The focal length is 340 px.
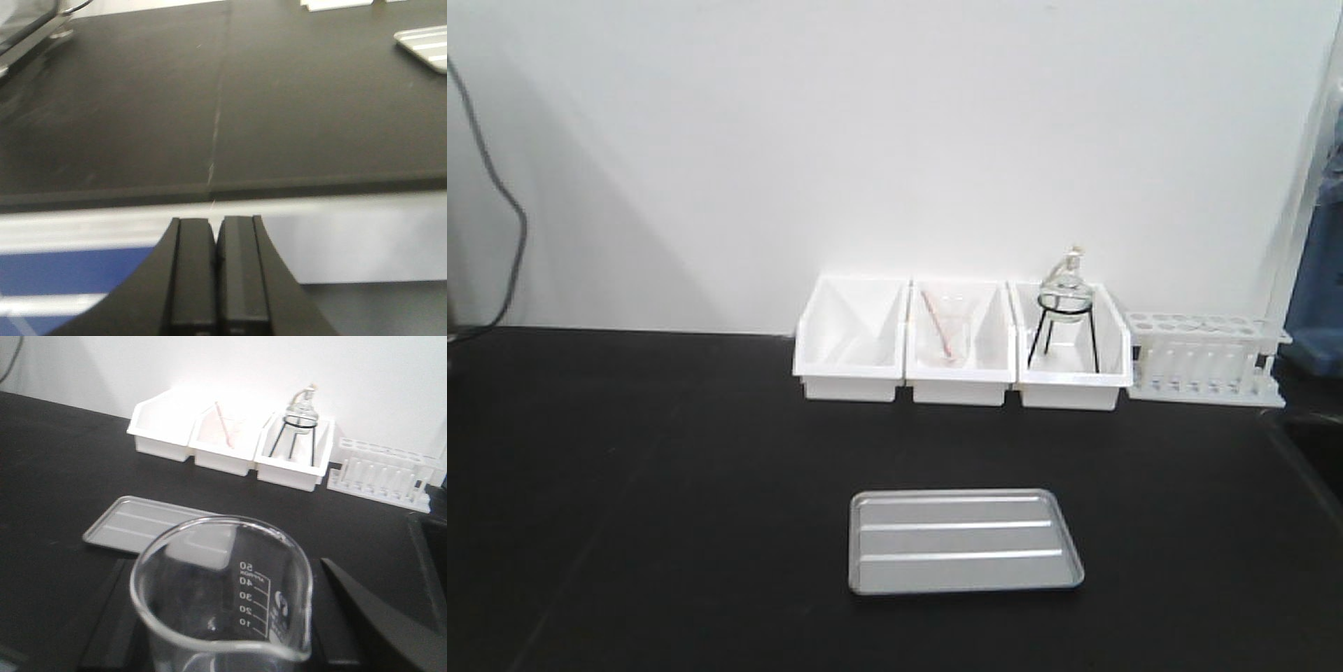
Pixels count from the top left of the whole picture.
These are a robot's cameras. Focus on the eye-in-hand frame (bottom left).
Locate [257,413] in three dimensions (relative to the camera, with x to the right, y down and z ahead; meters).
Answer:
(0.094, -0.217, 0.950)

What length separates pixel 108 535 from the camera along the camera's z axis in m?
0.573

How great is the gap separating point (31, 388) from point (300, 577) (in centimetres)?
128.6

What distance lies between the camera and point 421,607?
51.4 centimetres

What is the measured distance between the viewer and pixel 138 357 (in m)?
0.989

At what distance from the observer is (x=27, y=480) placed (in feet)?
2.322

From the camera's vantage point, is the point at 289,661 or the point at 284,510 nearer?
the point at 289,661

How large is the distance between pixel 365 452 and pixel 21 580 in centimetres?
70.0

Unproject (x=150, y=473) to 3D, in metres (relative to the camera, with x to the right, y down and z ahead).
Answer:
(-0.167, -0.046, 0.787)

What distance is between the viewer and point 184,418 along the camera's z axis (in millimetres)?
1013

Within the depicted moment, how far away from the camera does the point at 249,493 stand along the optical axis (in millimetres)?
751

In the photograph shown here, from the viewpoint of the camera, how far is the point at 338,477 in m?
0.849

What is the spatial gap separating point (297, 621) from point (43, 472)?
2.529 ft

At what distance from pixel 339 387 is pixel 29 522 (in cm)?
74.6

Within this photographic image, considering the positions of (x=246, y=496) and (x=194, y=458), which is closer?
(x=246, y=496)

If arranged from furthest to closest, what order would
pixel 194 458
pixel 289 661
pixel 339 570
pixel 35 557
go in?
pixel 194 458 > pixel 35 557 > pixel 339 570 > pixel 289 661

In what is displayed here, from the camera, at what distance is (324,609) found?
3.69 inches
